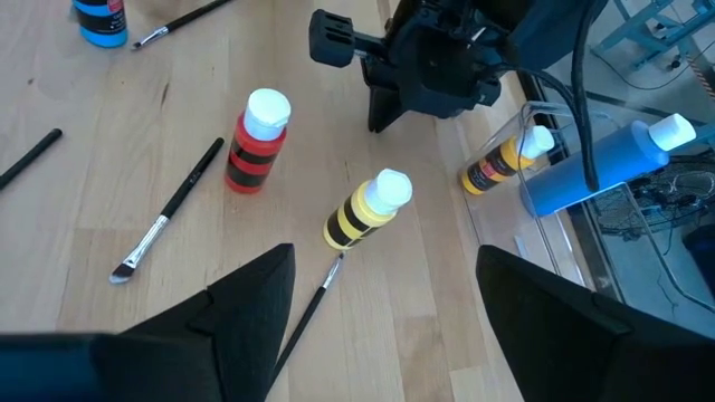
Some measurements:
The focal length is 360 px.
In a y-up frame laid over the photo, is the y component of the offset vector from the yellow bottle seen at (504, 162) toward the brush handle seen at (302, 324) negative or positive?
Negative

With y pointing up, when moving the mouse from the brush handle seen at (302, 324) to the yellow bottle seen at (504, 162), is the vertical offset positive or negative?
Positive

